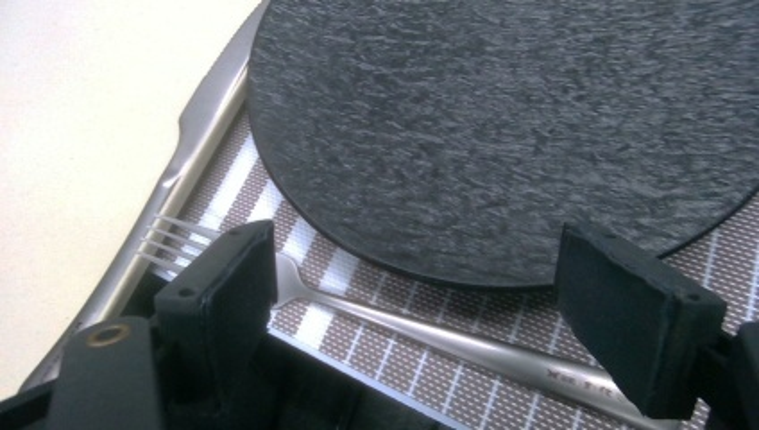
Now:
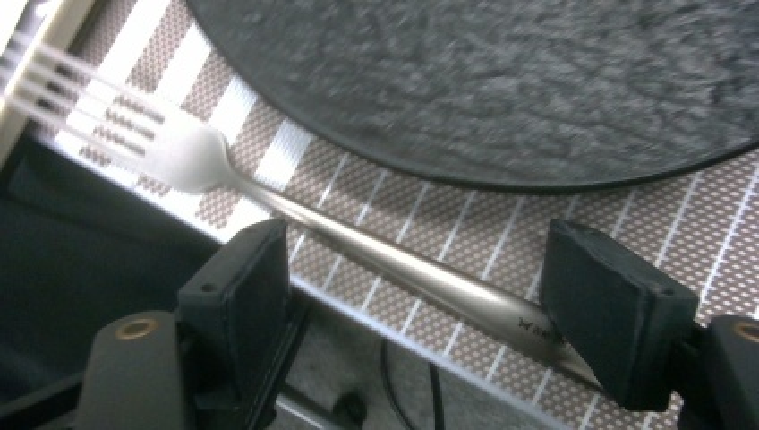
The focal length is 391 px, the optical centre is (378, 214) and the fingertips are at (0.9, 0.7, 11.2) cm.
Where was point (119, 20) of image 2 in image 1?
[215, 186]
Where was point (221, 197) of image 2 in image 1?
[295, 308]
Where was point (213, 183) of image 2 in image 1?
[289, 298]
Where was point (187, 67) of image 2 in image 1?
[263, 214]
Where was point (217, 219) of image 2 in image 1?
[293, 325]
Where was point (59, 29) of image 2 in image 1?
[176, 199]
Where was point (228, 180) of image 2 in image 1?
[302, 294]
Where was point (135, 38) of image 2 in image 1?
[226, 197]
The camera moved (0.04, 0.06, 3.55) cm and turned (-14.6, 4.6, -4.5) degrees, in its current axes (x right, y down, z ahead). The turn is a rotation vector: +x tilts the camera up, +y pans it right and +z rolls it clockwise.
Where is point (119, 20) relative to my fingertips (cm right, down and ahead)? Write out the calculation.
In image 1: (215, 186)
Lens distortion: small
Without the rotation = (215, 186) rotated by (14.6, -4.6, 4.5) degrees = (173, 63)
Disparity in x = 173 - 119 = 54 px
Pixels from centre = 173 - 378 = -205 px
Depth = (focal length · move right - pixels from centre · move ahead) / disparity = (391 · 0.04 - (-205) · 3.55) / 54 = (15.64 - (-727.75)) / 54 = 743.39 / 54 = 13.8 cm
Right of the camera ≈ -9.3 cm
Down from the camera ≈ -6.9 cm
From the fingertips = (right, down, depth) - fingertips = (-9.3, -6.9, 13.8) - (0.9, 0.7, 11.2) = (-10.2, -7.6, 2.6) cm
Would the fingertips close on that exact spot? no
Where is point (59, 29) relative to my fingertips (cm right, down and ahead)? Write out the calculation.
In image 1: (176, 199)
Lens distortion: small
Without the rotation = (176, 199) rotated by (14.6, -4.6, 4.5) degrees = (129, 74)
Disparity in x = 129 - 59 = 70 px
Pixels from centre = 129 - 378 = -249 px
Depth = (focal length · move right - pixels from centre · move ahead) / disparity = (391 · 0.04 - (-249) · 3.55) / 70 = (15.64 - (-883.95)) / 70 = 899.59 / 70 = 12.9 cm
Right of the camera = (x - centre x) · depth / focal length = (59 - 378) · 12.9 / 391 = -10.5 cm
Down from the camera = (y - centre y) · depth / focal length = (29 - 214) · 12.9 / 391 = -6.1 cm
From the fingertips = (right, down, depth) - fingertips = (-10.5, -6.1, 12.9) - (0.9, 0.7, 11.2) = (-11.4, -6.8, 1.7) cm
Would the fingertips close on that exact spot? no
